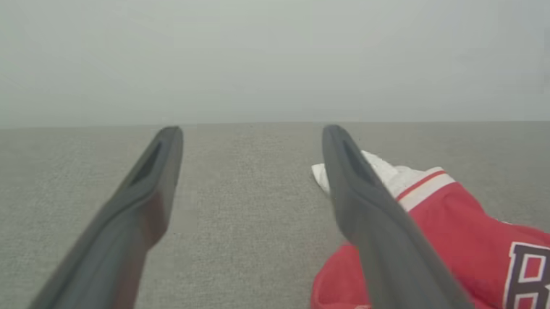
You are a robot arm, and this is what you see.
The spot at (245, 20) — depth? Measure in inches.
22.1 in

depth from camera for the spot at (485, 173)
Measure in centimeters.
42.0 cm

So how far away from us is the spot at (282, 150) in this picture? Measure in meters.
0.429 m

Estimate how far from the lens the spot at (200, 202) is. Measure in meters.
0.334 m

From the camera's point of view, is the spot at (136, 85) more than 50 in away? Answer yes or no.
no

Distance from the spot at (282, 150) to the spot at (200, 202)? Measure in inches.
5.2 in

